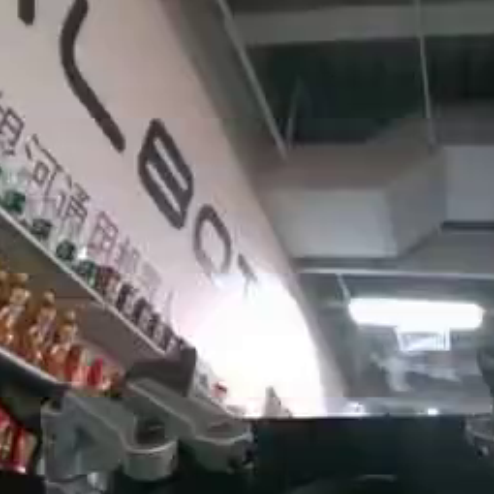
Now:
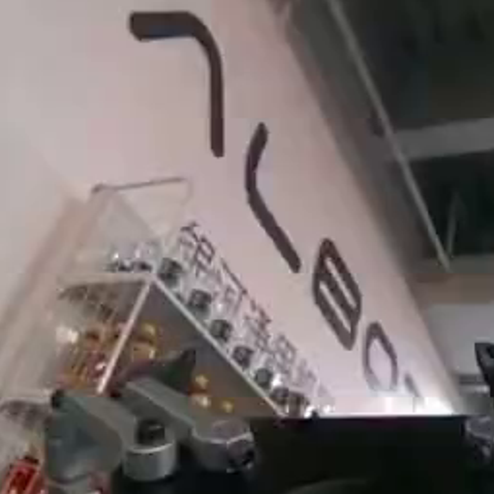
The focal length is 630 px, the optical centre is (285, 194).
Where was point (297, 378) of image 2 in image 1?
[118, 256]
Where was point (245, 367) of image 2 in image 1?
[42, 238]
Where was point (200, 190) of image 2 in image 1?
[0, 59]
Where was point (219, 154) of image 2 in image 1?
[29, 22]
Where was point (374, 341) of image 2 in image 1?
[206, 223]
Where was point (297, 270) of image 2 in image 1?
[121, 149]
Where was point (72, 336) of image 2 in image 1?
out of view
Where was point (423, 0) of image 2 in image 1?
out of view
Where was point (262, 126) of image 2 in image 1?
out of view
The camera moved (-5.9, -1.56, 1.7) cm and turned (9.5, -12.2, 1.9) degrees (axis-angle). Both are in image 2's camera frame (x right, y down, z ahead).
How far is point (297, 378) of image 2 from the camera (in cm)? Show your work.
Same point in image 1: (118, 256)
Lens distortion: small
Corrected for the turn = (118, 256) rotated by (-9.5, 12.2, -1.9) degrees = (257, 364)
Parallax in x = 257 - 297 = -40 px
Pixels from centre = 257 - 285 = -28 px
Depth = (focal length * move right - pixels from centre * move ahead) / parallax = (630 * (-5.9) - (-28) * 1.7) / (-40) = (-3717 - (-47.6)) / (-40) = -3669.4 / (-40) = 91.7 cm
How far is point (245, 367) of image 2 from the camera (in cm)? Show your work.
Same point in image 1: (42, 238)
Lens distortion: small
Corrected for the turn = (42, 238) rotated by (-9.5, 12.2, -1.9) degrees = (186, 346)
Parallax in x = 186 - 245 = -59 px
Pixels from centre = 186 - 285 = -99 px
Depth = (focal length * move right - pixels from centre * move ahead) / parallax = (630 * (-5.9) - (-99) * 1.7) / (-59) = (-3717 - (-168.3)) / (-59) = -3548.7 / (-59) = 60.1 cm
